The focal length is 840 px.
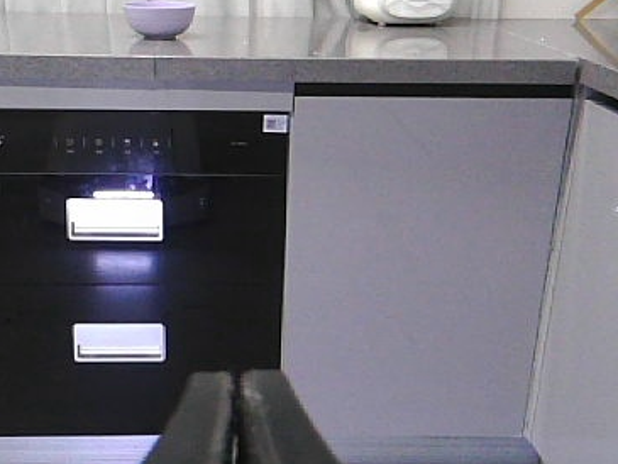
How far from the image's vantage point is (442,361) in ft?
5.17

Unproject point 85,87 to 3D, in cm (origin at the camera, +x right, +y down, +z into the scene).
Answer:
(-35.8, -23.3, 132.5)

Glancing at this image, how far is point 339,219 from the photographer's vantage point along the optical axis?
1.45m

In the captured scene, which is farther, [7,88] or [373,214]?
[373,214]

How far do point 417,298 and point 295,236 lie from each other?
0.25 meters

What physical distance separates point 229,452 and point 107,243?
1.32 meters

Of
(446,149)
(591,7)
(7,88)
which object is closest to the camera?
(7,88)

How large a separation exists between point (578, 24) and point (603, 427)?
91.9 centimetres

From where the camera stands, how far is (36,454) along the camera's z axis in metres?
1.54

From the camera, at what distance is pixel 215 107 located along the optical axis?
4.472 ft

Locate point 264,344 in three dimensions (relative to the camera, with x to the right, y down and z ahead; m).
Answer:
(-0.080, 0.206, 1.530)

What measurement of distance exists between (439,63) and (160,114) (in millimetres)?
457

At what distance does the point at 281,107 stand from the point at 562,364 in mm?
653

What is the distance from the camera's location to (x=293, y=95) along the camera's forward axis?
4.502 ft

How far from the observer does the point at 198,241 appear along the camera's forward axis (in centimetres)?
144.6

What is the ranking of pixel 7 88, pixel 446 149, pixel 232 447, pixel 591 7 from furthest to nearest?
pixel 591 7, pixel 446 149, pixel 7 88, pixel 232 447

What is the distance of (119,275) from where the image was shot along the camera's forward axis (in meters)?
1.40

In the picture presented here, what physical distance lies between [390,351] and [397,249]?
202 mm

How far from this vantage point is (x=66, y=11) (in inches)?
73.94

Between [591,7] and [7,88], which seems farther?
[591,7]

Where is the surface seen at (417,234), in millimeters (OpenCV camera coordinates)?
(186, 5, 1477)

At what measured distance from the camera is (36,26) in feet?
5.34

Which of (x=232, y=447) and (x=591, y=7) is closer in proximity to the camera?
(x=232, y=447)
